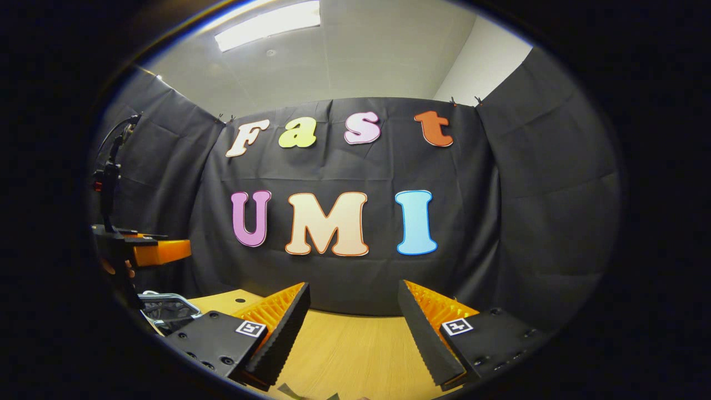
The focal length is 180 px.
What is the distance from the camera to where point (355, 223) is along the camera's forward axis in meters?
0.73

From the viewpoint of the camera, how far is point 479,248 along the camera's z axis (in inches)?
24.77

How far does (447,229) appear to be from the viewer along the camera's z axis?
2.190ft

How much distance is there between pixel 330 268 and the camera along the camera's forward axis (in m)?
0.69

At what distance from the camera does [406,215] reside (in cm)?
71.5

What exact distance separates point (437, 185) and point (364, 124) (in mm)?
516

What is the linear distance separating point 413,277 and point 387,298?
0.15 meters

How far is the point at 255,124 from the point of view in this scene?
928 millimetres

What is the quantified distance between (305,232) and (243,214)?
0.37 meters

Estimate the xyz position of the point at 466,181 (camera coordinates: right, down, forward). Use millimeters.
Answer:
(508, -125, 692)

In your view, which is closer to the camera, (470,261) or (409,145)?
(470,261)

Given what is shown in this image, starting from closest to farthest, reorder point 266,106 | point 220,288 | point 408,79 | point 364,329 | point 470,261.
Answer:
point 364,329
point 470,261
point 220,288
point 408,79
point 266,106

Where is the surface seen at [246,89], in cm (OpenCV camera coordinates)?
(-149.9, -179.3, 153.3)

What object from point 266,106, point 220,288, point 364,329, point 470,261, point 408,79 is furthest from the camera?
point 266,106

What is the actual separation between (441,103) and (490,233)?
0.88 metres

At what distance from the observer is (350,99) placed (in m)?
0.91

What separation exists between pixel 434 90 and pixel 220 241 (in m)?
2.76

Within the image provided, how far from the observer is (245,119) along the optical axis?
3.148 feet

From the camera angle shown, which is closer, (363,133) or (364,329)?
(364,329)

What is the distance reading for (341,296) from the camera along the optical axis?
2.185 ft

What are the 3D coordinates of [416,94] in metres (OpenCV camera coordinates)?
(0.800, -1.658, 1.782)

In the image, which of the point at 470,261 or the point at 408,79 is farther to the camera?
the point at 408,79

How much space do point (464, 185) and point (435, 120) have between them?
1.468ft
